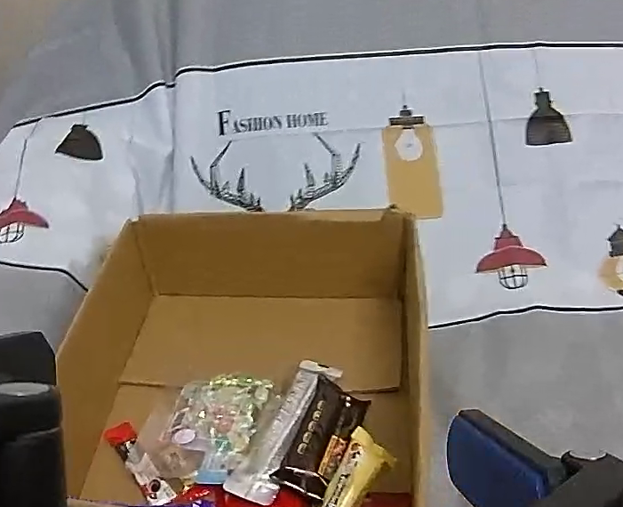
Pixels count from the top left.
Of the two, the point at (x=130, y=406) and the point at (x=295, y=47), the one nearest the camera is the point at (x=130, y=406).
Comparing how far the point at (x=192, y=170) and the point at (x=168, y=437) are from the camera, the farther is the point at (x=192, y=170).
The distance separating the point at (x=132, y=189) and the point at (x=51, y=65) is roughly 0.25 metres.
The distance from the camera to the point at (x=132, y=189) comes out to 0.73 metres.
